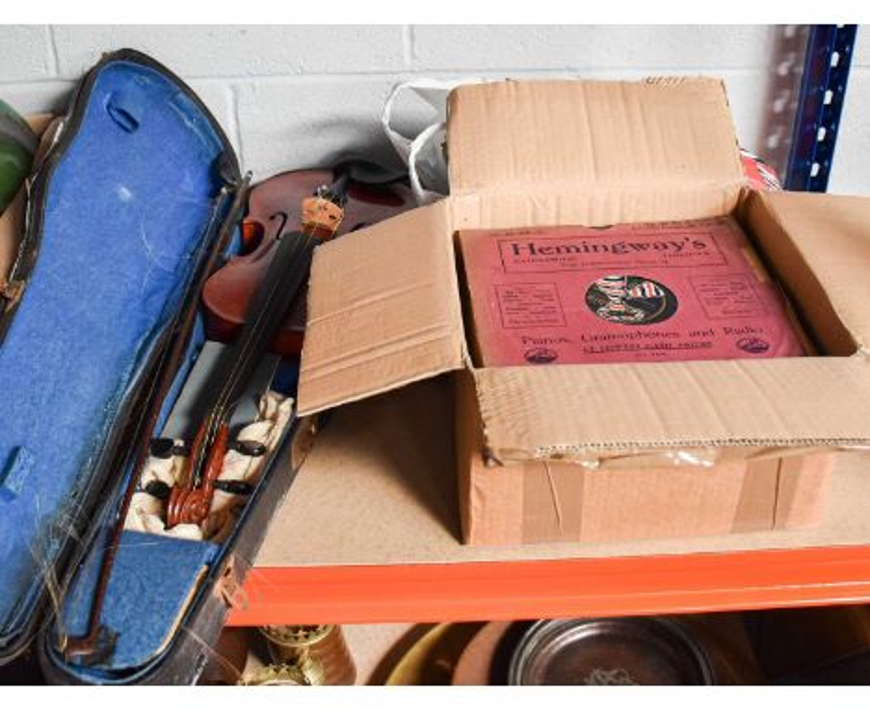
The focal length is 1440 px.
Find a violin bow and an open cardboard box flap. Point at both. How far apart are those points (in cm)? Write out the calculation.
Violin bow: pixel (147, 422), depth ≈ 132.1 cm
Open cardboard box flap: pixel (590, 134), depth ≈ 140.2 cm
Offset in the image plane ≈ 49.9 cm
Depth offset = 140.2 − 132.1 = 8.1 cm
Distance = √(offset in the image plane² + depth offset²) = √(49.9² + 8.1²) = 50.6 cm
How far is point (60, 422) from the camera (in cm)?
131.5
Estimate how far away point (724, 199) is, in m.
1.408
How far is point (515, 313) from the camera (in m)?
1.292
